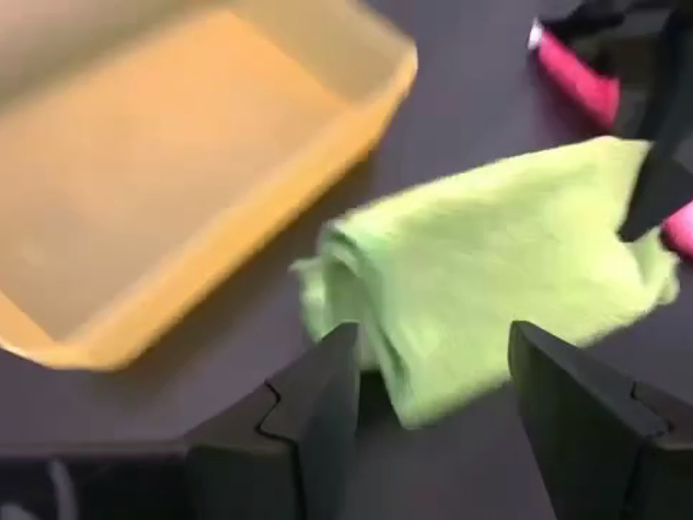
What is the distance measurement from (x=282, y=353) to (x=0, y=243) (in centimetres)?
16.7

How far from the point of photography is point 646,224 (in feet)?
0.556

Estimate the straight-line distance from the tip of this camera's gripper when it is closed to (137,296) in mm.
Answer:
149

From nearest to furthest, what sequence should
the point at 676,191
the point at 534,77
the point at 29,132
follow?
the point at 676,191
the point at 29,132
the point at 534,77

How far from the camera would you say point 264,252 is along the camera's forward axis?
0.300 m

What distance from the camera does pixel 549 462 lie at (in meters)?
0.081

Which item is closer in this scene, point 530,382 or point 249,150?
point 530,382

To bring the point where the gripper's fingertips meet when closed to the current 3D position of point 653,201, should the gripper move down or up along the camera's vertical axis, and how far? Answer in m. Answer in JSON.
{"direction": "up", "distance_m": 0.043}

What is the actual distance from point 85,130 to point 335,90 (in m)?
0.171

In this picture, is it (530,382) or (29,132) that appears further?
(29,132)

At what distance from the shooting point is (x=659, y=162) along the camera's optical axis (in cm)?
16.2

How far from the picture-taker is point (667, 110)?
15.6 centimetres

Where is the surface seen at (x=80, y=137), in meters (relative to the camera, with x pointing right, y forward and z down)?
(-0.169, 0.316, -0.078)

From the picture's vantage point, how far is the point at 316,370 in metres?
0.079

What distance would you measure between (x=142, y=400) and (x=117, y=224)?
10.7 cm

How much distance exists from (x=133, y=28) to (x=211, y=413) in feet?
0.889

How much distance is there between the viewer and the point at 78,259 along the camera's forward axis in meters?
0.281

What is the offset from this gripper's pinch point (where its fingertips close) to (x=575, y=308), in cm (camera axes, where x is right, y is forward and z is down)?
(6.1, 5.2, -0.3)

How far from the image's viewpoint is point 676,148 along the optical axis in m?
0.159

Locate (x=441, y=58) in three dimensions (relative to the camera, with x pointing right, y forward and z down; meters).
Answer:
(0.084, 0.407, -0.178)

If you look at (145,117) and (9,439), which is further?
(145,117)

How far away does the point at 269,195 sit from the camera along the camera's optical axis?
0.834 feet

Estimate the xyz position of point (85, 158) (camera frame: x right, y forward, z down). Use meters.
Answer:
(-0.162, 0.309, -0.064)

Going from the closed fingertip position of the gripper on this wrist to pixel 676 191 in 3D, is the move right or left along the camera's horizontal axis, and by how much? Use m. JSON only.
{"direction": "right", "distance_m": 0.104}

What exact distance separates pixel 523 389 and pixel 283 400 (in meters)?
0.052

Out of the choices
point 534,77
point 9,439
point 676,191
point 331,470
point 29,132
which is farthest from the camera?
point 534,77

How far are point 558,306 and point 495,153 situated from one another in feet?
0.769
